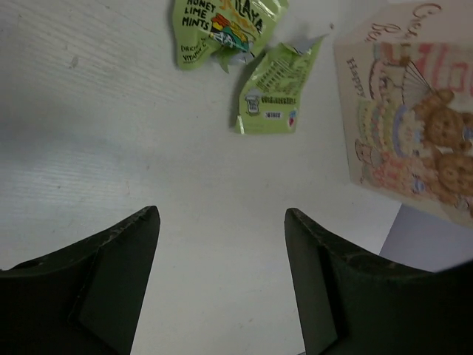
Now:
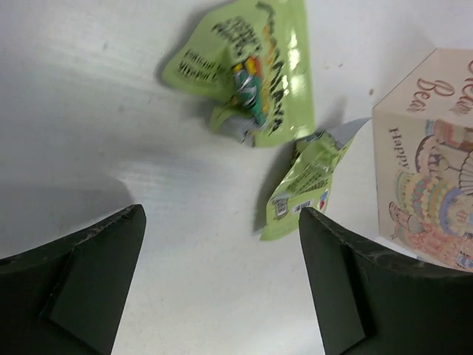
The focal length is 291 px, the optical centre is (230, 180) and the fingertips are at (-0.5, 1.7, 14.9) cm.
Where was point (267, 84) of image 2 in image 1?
out of view
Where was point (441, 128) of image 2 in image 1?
[384, 50]
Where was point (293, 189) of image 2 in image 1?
[261, 85]
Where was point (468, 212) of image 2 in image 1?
[412, 128]
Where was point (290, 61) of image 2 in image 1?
out of view
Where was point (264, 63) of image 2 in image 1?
out of view
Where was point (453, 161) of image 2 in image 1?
[396, 79]
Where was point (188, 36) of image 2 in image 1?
out of view
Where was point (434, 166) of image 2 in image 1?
[383, 90]
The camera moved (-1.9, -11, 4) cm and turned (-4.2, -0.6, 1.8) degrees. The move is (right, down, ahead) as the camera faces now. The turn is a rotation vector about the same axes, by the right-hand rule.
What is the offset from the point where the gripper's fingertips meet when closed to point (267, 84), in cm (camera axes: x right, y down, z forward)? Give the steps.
Match in image 1: out of view, so can't triangulate
Estimated depth ≈ 15.6 cm
Right of the camera = (x - centre x) * depth / focal length = (267 - 230) * 15.6 / 291 = 2.0 cm
Down from the camera = (y - centre y) * depth / focal length = (84 - 180) * 15.6 / 291 = -5.1 cm
Offset = (right, down, depth) - fingertips = (2.0, -5.1, 15.6) - (-0.5, 1.7, 14.9) = (2.5, -6.8, 0.7) cm
Between the fingers? no
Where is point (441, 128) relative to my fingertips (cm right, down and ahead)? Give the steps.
Match in image 1: (384, 50)
Lens distortion: small
Corrected for the turn = (384, 50) rotated by (4.2, 0.6, -1.8) degrees = (389, 18)
Shift in y = 18 - 128 = -110 px
Pixels from centre = 18 - 180 = -162 px
Depth = (focal length * move down - pixels from centre * move ahead) / shift = (291 * (-11) - (-162) * 4) / (-110) = (-3201 - (-648)) / (-110) = -2553 / (-110) = 23.2 cm
Right of the camera ≈ 17.0 cm
Down from the camera ≈ -4.2 cm
Offset = (right, down, depth) - fingertips = (17.0, -4.2, 23.2) - (-0.5, 1.7, 14.9) = (17.5, -5.9, 8.3) cm
Between the fingers? no
